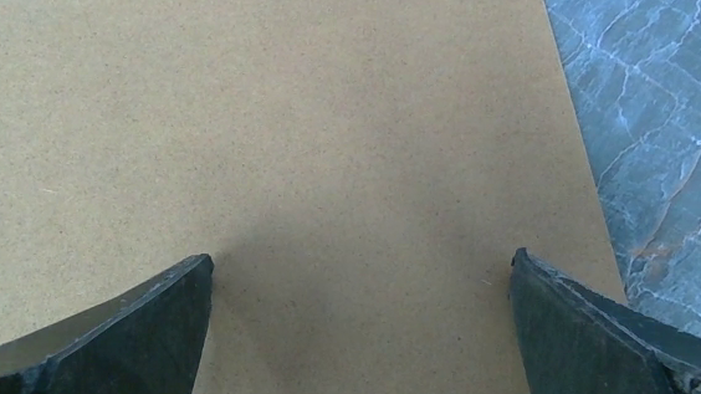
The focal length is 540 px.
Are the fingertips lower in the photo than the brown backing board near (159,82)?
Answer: yes
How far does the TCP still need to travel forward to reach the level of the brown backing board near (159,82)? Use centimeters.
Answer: 5.9 cm
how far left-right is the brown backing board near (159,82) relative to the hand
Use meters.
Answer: 0.065 m to the left
